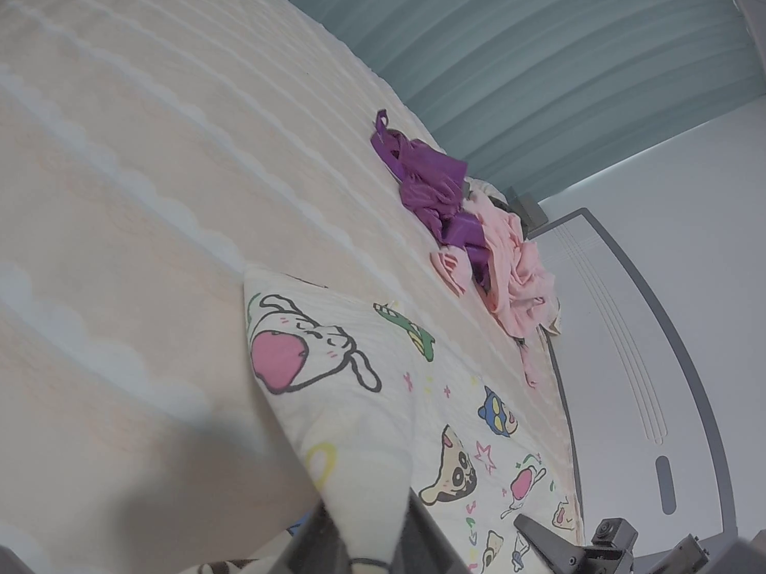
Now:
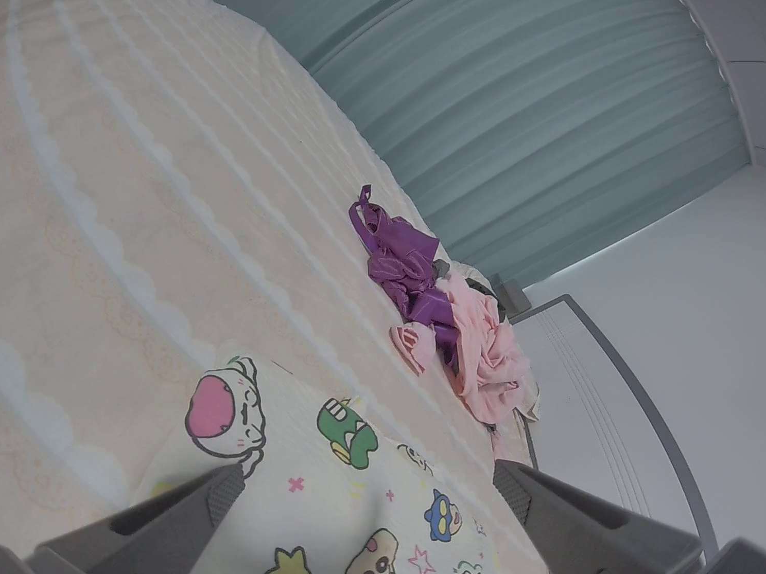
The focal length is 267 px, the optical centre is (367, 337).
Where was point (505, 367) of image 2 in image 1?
[534, 284]
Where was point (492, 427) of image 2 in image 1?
[521, 341]
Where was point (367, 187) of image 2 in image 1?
[383, 113]
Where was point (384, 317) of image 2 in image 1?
[423, 243]
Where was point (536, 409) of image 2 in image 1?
[557, 323]
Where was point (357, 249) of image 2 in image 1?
[386, 178]
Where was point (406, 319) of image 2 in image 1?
[441, 243]
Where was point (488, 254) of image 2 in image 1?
[500, 167]
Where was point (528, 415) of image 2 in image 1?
[550, 329]
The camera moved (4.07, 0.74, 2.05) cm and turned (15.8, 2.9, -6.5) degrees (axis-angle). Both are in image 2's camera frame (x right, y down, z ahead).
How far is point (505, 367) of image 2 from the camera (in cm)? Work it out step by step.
Match in image 1: (534, 284)
Lens distortion: too large to triangulate
Depth by eye ~ 43.8 cm
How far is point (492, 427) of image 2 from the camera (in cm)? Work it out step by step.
Match in image 1: (521, 341)
Lens distortion: too large to triangulate
Depth by eye ~ 50.5 cm
